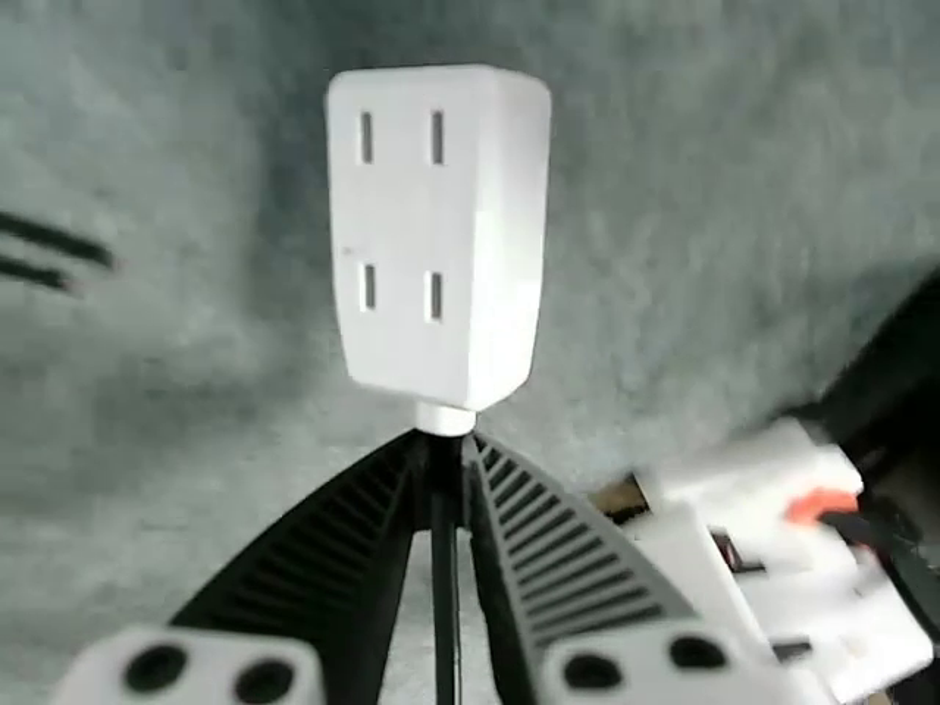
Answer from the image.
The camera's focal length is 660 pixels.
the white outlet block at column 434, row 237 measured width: 3.3cm
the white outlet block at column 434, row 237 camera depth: 9.6cm
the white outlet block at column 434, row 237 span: 6.1cm
